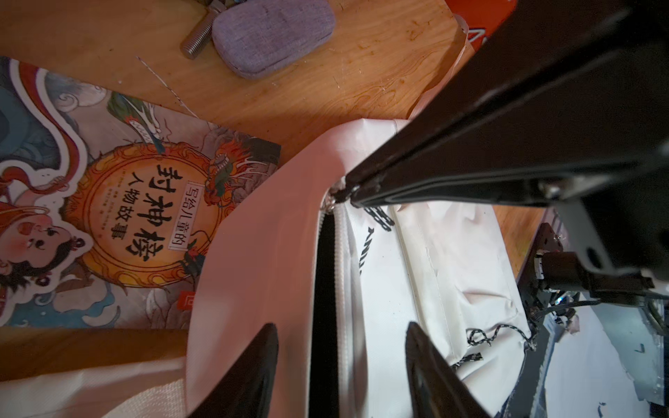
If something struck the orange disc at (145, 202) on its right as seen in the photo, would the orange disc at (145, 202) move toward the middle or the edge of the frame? the edge
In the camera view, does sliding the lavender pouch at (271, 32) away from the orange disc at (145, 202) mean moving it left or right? right
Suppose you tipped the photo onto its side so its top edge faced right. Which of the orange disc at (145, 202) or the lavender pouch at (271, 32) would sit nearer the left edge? the orange disc
